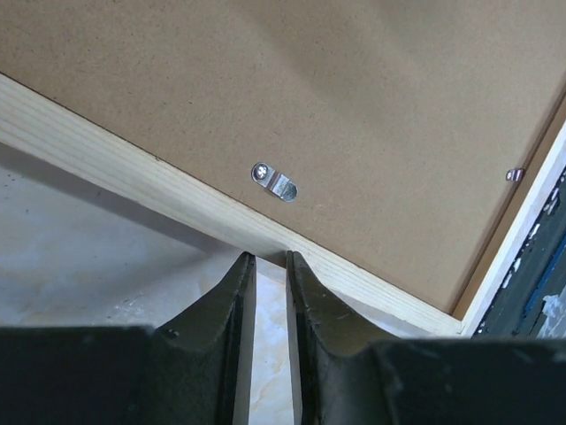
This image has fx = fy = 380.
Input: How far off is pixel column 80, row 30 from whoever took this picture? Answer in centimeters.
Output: about 10.5 centimeters
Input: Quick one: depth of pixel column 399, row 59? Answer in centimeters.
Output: about 17.7 centimeters
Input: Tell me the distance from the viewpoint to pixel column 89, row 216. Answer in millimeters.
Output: about 124 millimeters
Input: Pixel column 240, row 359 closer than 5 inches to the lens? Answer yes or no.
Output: yes
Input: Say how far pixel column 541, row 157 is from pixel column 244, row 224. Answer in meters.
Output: about 0.234 meters
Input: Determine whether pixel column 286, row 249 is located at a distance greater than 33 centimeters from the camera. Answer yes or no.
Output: no
